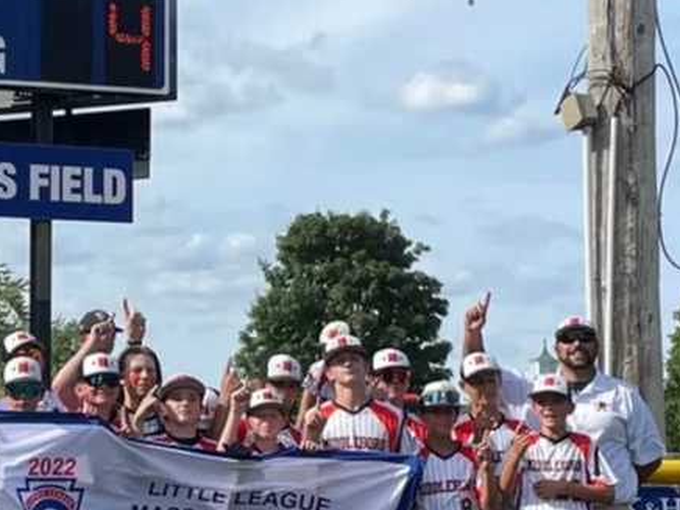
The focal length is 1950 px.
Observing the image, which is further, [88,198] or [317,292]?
[317,292]

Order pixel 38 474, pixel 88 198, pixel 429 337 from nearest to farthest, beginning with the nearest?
pixel 38 474, pixel 88 198, pixel 429 337

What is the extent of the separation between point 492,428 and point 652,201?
1677 millimetres

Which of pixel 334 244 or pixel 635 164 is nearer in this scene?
pixel 635 164

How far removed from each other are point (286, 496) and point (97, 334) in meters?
1.36

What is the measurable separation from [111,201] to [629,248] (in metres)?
3.97

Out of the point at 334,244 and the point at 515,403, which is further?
the point at 334,244

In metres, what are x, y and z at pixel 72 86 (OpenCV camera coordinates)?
(-1.77, -1.12, 12.97)

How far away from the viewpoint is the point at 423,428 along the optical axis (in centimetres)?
990

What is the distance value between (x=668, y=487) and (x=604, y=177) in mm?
1701

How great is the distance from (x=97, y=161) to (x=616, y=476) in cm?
474

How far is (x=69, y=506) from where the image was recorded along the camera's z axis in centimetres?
960

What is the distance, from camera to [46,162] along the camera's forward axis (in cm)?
1283

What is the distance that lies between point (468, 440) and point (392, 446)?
0.39m

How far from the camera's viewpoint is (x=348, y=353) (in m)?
9.75

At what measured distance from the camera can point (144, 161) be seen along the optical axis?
51.9 feet

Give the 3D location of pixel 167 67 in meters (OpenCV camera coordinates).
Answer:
(-1.16, -1.26, 13.20)

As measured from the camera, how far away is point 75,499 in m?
9.62

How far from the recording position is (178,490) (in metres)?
9.75

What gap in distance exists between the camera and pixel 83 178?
12.9 meters

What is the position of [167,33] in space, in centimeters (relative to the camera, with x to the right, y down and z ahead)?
(-117, -150, 1323)

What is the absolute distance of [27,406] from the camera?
9.69 m

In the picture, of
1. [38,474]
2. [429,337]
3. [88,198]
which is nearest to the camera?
[38,474]
